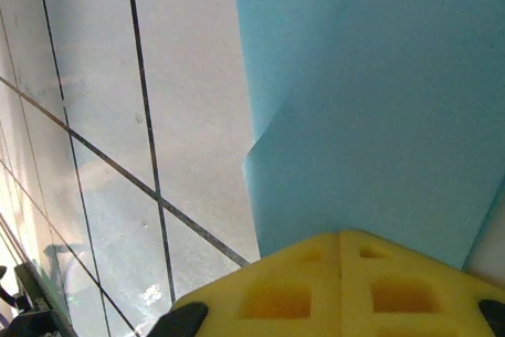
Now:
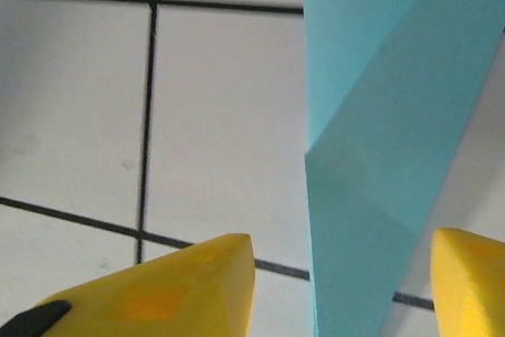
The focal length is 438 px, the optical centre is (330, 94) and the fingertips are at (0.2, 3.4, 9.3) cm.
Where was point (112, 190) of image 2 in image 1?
[135, 145]
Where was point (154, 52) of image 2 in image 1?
out of view
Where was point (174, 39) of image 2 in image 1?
out of view
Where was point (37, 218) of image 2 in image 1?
[102, 163]
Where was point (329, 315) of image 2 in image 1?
out of view
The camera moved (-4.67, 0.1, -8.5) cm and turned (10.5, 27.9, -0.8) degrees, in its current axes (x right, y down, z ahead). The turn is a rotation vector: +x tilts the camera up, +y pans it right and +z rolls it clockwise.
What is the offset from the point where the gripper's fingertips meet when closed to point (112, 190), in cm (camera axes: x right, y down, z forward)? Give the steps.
Same point in image 1: (135, 145)
Lens distortion: small
With the camera's turn undone = (135, 145) rotated by (-10.5, -27.9, 0.8) degrees = (-256, 272)
Parallax in x = -256 − 112 = -368 px
Pixels from centre = -256 − 330 = -586 px
Depth = (focal length × move right − pixels from centre × move ahead) / parallax = (438 × (-4.67) − (-586) × (-8.5)) / (-368) = (-2045.46 − 4981) / (-368) = -7026.46 / (-368) = 19.1 cm
Right of the camera = (x − centre x) × depth / focal length = (112 − 330) × 19.1 / 438 = -9.5 cm
Down from the camera = (y − centre y) × depth / focal length = (190 − 94) × 19.1 / 438 = 4.2 cm
From the fingertips = (right, down, depth) − fingertips = (-9.5, 4.2, 19.1) − (0.2, 3.4, 9.3) = (-9.7, 0.8, 9.8) cm
Between the fingers? no
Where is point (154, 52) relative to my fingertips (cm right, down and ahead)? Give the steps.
Same point in image 1: out of view, so can't triangulate
Depth by eye ≈ 18.1 cm
Right of the camera = (x − centre x) × depth / focal length = (154 − 330) × 18.1 / 438 = -7.3 cm
Down from the camera = (y − centre y) × depth / focal length = (52 − 94) × 18.1 / 438 = -1.7 cm
From the fingertips = (right, down, depth) − fingertips = (-7.3, -1.7, 18.1) − (0.2, 3.4, 9.3) = (-7.5, -5.1, 8.8) cm
Between the fingers? no
